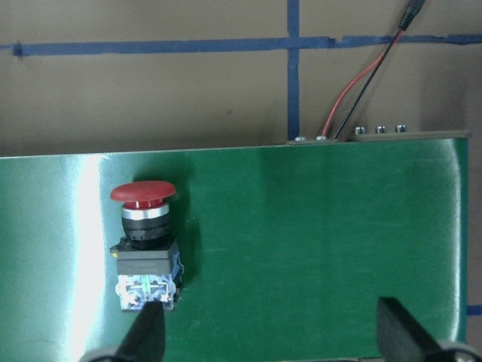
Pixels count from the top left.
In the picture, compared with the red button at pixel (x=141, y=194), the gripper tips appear lower.
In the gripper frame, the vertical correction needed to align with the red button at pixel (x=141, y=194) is 42 millimetres up.
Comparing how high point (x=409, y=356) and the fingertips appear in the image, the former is lower.
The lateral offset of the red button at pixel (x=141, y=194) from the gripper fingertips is 76 millimetres left.
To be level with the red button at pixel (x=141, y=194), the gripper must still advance 66 millimetres.
